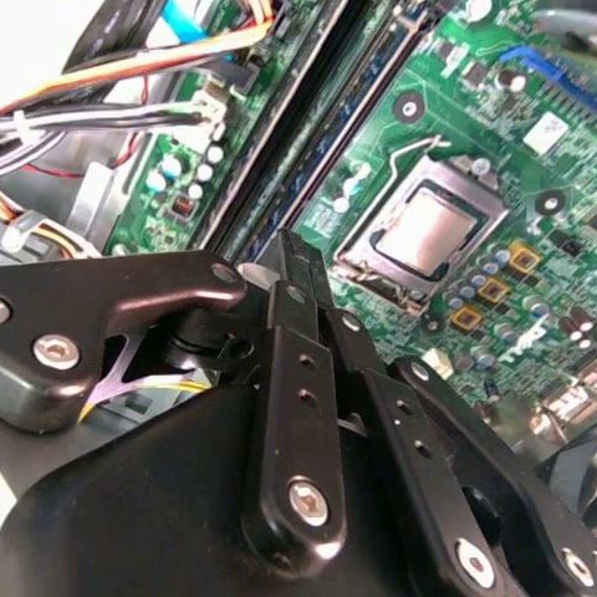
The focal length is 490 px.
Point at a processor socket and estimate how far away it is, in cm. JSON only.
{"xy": [421, 229], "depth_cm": 21.1}
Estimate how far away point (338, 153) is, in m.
0.197
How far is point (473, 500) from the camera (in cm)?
10.2
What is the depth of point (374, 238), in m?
0.216
